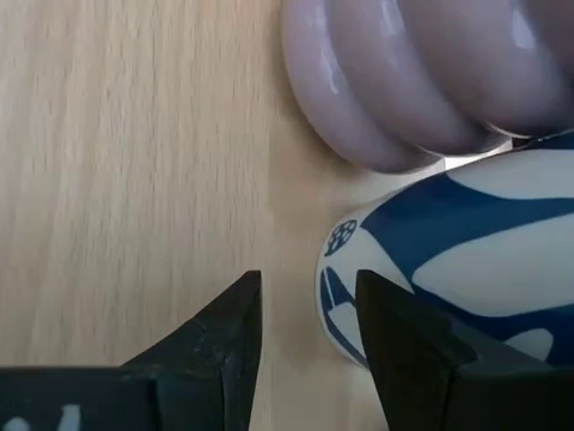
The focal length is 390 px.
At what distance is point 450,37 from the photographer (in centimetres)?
9.2

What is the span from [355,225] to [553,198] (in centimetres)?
5.9

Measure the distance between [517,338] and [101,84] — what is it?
0.125 m

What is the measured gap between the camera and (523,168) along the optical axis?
0.088m

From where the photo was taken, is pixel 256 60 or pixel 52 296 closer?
pixel 52 296

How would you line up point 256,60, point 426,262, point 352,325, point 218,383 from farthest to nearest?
point 256,60, point 352,325, point 426,262, point 218,383

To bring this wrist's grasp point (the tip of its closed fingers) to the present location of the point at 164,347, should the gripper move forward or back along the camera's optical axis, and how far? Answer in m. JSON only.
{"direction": "back", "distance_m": 0.047}

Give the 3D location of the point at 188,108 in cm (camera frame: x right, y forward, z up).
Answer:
(-3.3, 12.9, 3.6)

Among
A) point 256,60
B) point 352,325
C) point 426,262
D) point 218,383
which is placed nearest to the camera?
point 218,383

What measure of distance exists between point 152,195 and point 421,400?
93 millimetres

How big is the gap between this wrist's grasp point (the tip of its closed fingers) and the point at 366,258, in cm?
1.7

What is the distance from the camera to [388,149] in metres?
0.133

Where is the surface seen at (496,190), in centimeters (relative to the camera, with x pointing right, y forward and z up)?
(4.7, 8.8, 0.6)

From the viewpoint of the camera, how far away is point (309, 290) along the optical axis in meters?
0.152

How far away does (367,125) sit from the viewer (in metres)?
0.128

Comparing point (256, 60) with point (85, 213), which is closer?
point (85, 213)

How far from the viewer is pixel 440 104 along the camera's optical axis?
0.358 ft

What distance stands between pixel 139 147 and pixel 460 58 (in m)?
0.093

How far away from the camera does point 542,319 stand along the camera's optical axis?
7.3 centimetres

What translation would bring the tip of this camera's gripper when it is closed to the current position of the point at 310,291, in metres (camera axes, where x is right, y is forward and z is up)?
(0.002, 0.043, -0.011)

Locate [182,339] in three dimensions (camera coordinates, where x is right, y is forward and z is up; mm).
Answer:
(-18, 65, -21)

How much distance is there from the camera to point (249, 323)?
3.12 inches

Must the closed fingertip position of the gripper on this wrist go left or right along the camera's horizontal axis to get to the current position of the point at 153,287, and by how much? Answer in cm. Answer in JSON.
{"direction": "left", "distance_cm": 4.9}

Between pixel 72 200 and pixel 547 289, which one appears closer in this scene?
pixel 547 289

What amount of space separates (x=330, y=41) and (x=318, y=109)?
2.2 cm

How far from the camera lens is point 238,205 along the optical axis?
0.138 metres

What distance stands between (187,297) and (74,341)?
34 millimetres
